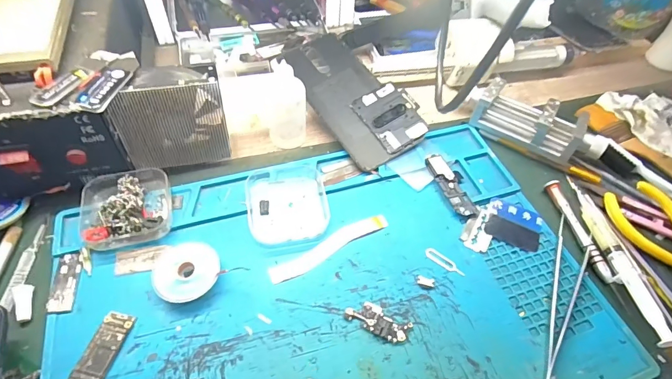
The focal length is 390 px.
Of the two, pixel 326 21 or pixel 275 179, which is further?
pixel 326 21

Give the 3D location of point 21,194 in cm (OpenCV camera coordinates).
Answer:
(-24.1, 0.4, 29.6)

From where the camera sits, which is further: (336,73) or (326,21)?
(326,21)

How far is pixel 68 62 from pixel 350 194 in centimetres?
23.8

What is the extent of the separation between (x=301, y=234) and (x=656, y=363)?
0.850ft

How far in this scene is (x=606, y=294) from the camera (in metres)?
0.29

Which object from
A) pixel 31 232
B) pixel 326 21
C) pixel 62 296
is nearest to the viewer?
pixel 62 296

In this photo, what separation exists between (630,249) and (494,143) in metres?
0.14

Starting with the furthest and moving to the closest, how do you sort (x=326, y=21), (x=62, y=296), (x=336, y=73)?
(x=326, y=21) > (x=336, y=73) > (x=62, y=296)

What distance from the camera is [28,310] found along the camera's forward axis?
26.0 cm

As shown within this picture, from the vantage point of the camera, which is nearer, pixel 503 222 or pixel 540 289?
pixel 540 289

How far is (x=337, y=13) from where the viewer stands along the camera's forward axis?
1.594ft

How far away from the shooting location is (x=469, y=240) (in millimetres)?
312

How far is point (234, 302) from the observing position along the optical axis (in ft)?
0.90

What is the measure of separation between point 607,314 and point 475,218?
0.369 feet

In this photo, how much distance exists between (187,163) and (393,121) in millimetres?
192

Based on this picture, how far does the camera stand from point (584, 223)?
0.33 m

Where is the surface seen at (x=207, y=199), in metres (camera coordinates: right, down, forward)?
(-0.107, 0.009, 0.322)

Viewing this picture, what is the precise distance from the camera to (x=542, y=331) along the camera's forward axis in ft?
0.89

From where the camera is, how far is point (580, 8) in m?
0.51

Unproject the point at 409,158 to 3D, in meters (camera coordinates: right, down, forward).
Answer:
(0.068, -0.029, 0.356)

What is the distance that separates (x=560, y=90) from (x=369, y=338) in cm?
36.5

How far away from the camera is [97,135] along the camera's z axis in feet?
0.91
